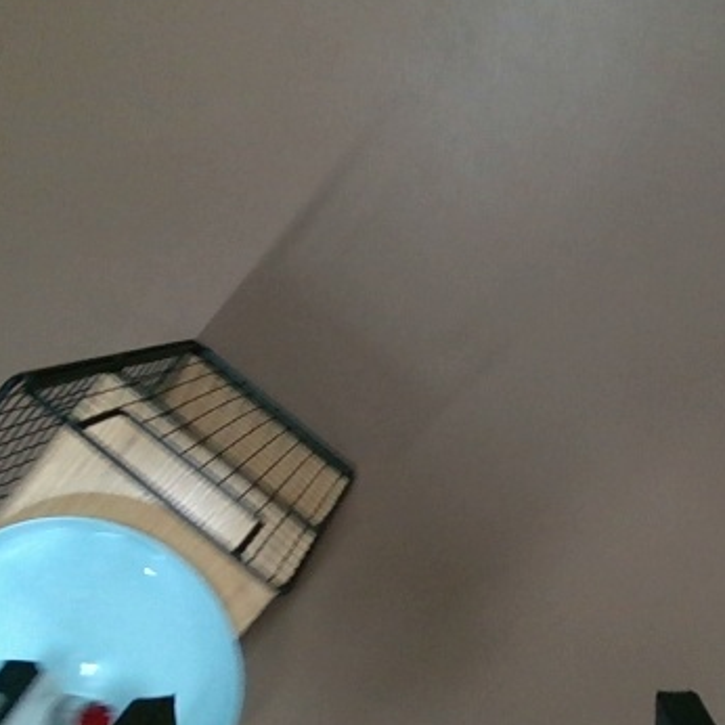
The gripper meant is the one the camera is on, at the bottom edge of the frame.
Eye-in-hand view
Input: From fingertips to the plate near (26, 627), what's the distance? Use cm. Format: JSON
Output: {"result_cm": 39}
